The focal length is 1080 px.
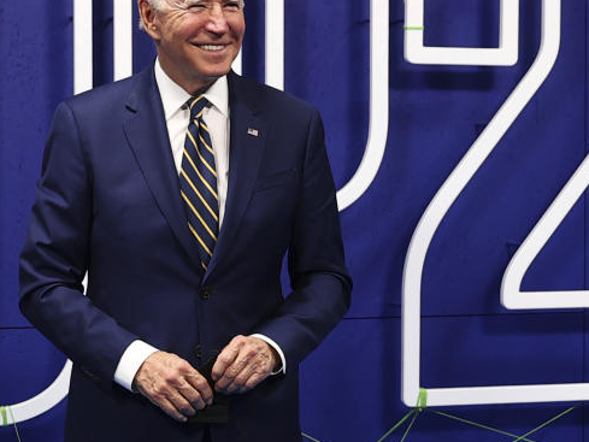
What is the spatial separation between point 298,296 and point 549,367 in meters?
1.27

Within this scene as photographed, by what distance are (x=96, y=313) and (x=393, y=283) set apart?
1.23 m

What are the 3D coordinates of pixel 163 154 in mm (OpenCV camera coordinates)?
(-229, -115, 1872)

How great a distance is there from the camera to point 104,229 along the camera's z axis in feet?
6.14

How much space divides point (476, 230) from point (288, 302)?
3.53 ft

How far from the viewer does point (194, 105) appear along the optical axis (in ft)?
6.33

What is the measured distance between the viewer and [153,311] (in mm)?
1875

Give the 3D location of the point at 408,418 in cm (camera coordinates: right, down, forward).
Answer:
(29, 51, 297)

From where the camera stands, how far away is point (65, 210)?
6.09 ft

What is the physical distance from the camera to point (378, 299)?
9.51 feet

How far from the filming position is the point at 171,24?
1.85 meters

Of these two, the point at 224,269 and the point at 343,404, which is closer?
the point at 224,269

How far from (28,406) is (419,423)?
1.05 meters

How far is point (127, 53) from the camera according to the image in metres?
2.50

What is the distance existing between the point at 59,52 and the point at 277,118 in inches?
34.5

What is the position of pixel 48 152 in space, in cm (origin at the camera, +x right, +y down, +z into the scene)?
(-44, -12, 190)

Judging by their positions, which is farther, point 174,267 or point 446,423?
point 446,423

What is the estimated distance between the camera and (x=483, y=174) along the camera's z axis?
2936 mm

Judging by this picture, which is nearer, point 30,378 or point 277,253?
point 277,253

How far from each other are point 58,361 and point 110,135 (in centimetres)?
102

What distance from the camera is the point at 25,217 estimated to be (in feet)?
8.69
